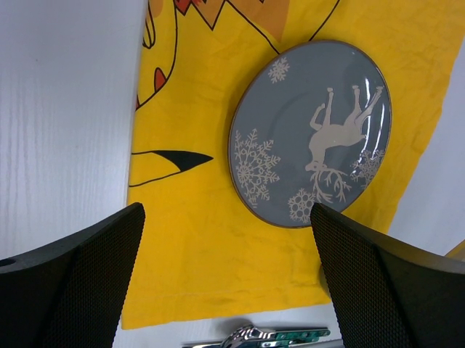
Query: The yellow cloth at pixel (212, 261), relative to the gripper: left side or right side? Return JSON.
Result: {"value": "left"}
Query: How far does the hand need to go straight ahead to be even with the plate at pixel (310, 128), in mm? Return JSON.
Result: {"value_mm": 167}
Query: How much more forward travel do the fingers need to be level with the yellow cloth at pixel (212, 261), in mm? Return JSON.
Result: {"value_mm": 59}
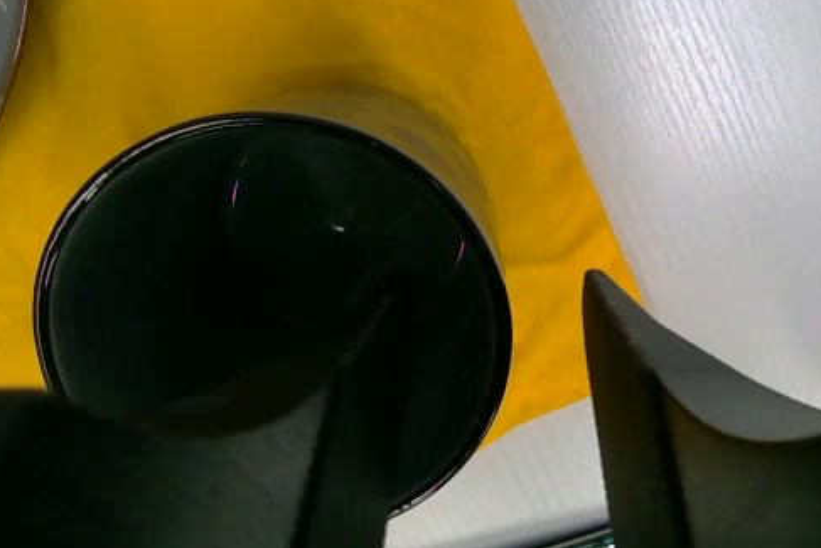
Query: The glossy dark handled mug at pixel (223, 265), relative to the gripper: left side or right side? Return JSON.
Result: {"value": "left"}
Query: How far does the hand need to go straight ahead to be even with the glossy dark handled mug at pixel (223, 265), in mm? Return JSON.
Result: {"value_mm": 23}
